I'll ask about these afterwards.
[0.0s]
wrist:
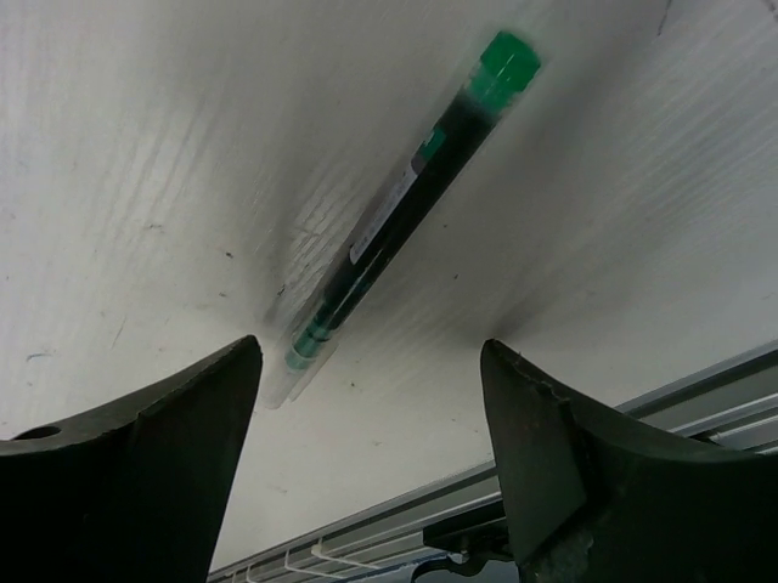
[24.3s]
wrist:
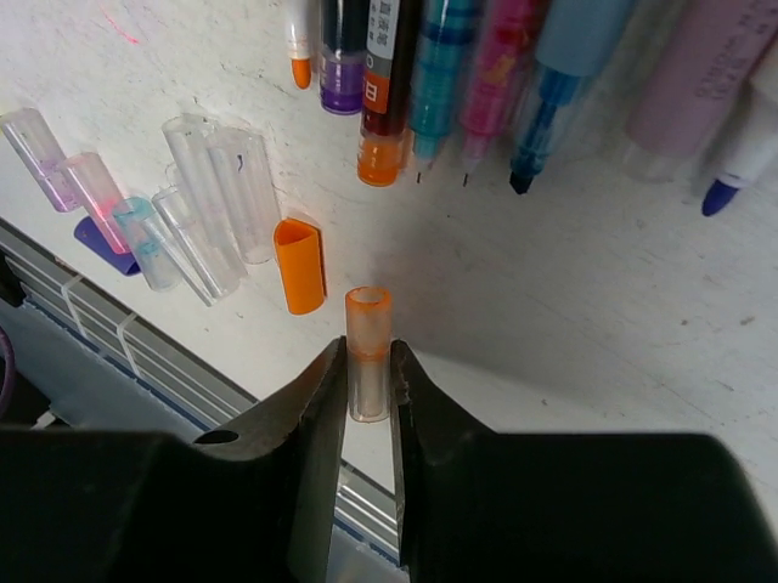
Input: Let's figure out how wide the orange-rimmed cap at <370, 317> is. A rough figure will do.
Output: 1 cm
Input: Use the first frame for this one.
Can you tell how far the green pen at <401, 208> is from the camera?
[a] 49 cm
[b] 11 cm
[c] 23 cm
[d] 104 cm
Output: b
